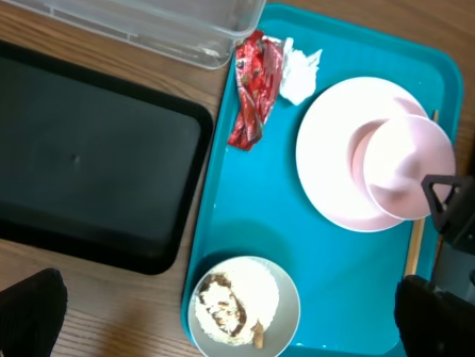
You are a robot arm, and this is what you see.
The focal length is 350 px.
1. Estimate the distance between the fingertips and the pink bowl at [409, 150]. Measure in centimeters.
41.1cm
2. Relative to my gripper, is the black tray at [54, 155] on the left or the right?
left
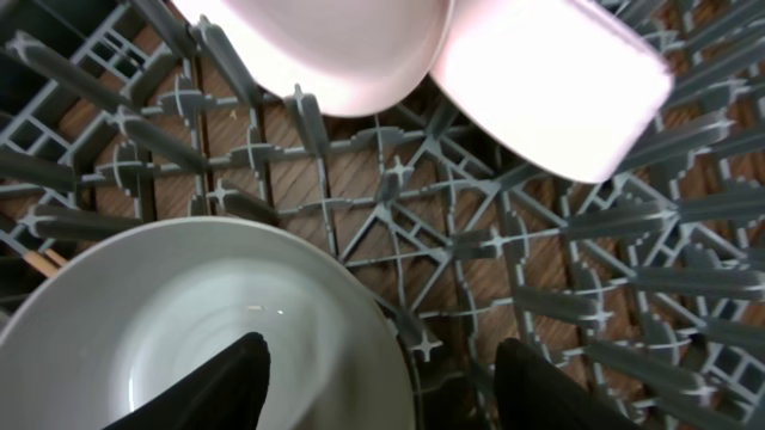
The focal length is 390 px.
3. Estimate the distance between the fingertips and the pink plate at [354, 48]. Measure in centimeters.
13.9cm
